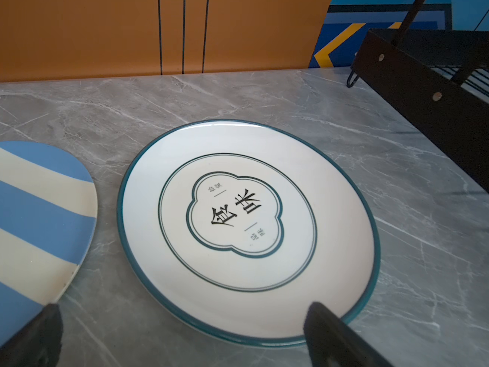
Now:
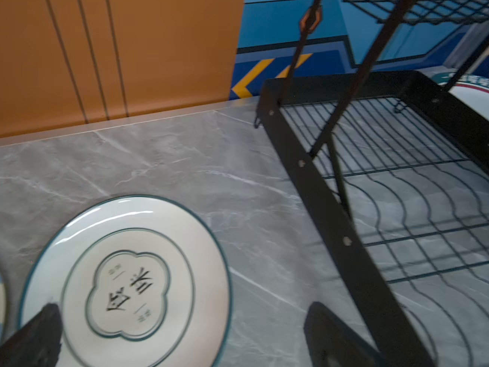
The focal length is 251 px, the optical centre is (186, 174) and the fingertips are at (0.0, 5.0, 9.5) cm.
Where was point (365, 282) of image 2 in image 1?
out of view
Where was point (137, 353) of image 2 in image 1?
[255, 270]
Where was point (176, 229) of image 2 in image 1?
[284, 157]
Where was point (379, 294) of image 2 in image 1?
out of view
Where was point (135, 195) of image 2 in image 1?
[233, 120]
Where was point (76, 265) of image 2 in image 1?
[171, 179]
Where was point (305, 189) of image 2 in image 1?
[443, 123]
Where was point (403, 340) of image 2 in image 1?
out of view
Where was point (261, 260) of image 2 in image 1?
[388, 201]
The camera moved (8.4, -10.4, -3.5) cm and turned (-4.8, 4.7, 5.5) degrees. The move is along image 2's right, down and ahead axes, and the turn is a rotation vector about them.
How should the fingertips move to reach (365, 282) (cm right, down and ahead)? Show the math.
In image 1: out of view, so can't triangulate
Estimated depth: about 22.5 cm
Right of the camera: about 16.1 cm
Down from the camera: about 9.1 cm
From the fingertips = (right, down, depth) - fingertips = (16.1, 9.1, 22.5) - (0.0, 5.0, 9.5) = (16.1, 4.1, 13.0) cm
Between the fingers? no
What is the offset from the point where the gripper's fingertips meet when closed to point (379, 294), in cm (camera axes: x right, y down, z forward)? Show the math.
In image 1: out of view, so can't triangulate
Estimated depth: about 20.9 cm
Right of the camera: about 16.1 cm
Down from the camera: about 9.4 cm
From the fingertips = (right, down, depth) - fingertips = (16.1, 9.4, 20.9) - (0.0, 5.0, 9.5) = (16.1, 4.4, 11.4) cm
Between the fingers? no
